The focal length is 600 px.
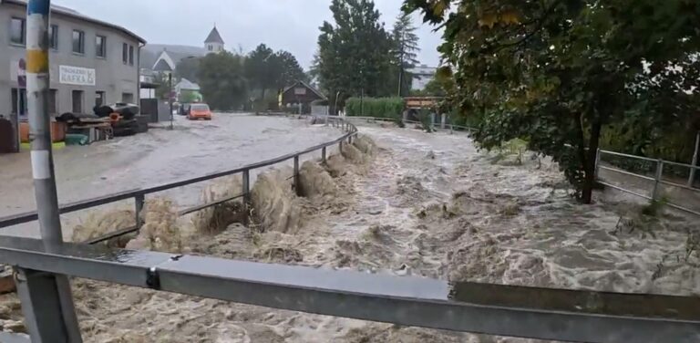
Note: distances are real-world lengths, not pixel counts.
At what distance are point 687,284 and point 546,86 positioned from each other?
3.30m

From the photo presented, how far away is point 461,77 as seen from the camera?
779 cm

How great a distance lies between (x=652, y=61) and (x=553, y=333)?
8.77 m

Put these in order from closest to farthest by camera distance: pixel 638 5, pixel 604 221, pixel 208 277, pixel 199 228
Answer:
pixel 208 277 < pixel 638 5 < pixel 199 228 < pixel 604 221

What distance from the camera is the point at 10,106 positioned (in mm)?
27031

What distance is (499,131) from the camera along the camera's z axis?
1170cm

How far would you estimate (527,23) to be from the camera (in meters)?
6.91

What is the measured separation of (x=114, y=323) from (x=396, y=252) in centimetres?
454

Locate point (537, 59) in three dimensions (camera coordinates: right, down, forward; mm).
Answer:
(2507, -1495, 7988)

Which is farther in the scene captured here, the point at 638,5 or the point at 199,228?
the point at 199,228

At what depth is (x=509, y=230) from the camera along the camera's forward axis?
1065cm

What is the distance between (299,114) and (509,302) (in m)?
71.2

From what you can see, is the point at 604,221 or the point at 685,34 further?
the point at 604,221

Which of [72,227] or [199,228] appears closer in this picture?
[72,227]

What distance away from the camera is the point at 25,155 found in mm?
20625

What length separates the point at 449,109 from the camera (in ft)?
31.9

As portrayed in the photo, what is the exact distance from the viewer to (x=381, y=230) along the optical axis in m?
10.2

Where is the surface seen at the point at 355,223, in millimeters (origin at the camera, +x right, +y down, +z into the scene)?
(90, 946, 10773)

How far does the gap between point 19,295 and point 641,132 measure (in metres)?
11.1

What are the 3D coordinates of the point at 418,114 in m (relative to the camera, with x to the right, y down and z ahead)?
(5.73, -4.74, 49.66)

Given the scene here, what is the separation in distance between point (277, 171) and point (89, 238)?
5170mm

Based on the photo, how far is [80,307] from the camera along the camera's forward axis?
5.64m

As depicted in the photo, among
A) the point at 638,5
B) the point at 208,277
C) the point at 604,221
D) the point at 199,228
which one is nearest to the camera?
the point at 208,277
